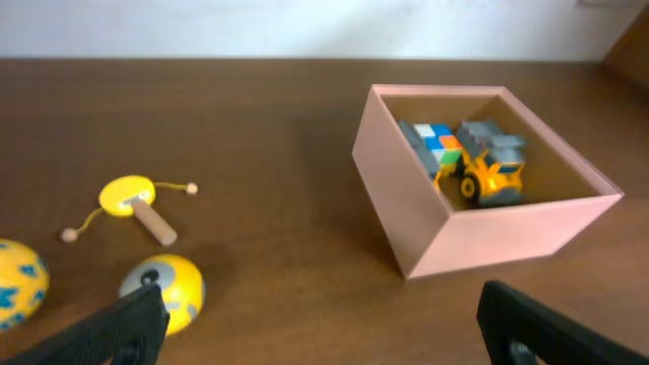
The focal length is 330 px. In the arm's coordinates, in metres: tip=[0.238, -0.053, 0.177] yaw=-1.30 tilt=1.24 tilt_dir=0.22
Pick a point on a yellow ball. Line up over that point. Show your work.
Yellow ball: at (23, 270)
Where the gripper would land: below the image
Gap right in the image ≈ -0.188 m
Gap up in the image ≈ 0.072 m
Image right, in the arm's axes = (cos(yaw), sin(yaw)) = (cos(-1.30), sin(-1.30)) = (0.267, -0.964)
Image up, in the arm's axes = (-sin(yaw), cos(yaw)) = (0.964, 0.267)
Move = gap right × image right + gap up × image up = -0.188 × (0.267, -0.964) + 0.072 × (0.964, 0.267) = (0.019, 0.200) m
Goal = tip + move = (0.238, -0.053) + (0.019, 0.200) = (0.257, 0.147) m
Distance to move = √(0.019² + 0.200²) = 0.201 m
Lined up already (within 0.02 m)? 0.201 ≥ 0.02, so no
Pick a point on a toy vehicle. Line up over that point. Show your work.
Toy vehicle: at (490, 162)
Where the gripper would land: below the image
Gap right in the image ≈ 0.210 m
Gap up in the image ≈ 0.242 m
Image right, in the arm's axes = (cos(yaw), sin(yaw)) = (cos(-1.30), sin(-1.30)) = (0.267, -0.964)
Image up, in the arm's axes = (-sin(yaw), cos(yaw)) = (0.964, 0.267)
Move = gap right × image right + gap up × image up = 0.210 × (0.267, -0.964) + 0.242 × (0.964, 0.267) = (0.289, -0.138) m
Goal = tip + move = (0.238, -0.053) + (0.289, -0.138) = (0.527, -0.191) m
Distance to move = √(0.289² + (-0.138)²) = 0.320 m
Lined up already (within 0.02 m)? 0.320 ≥ 0.02, so no
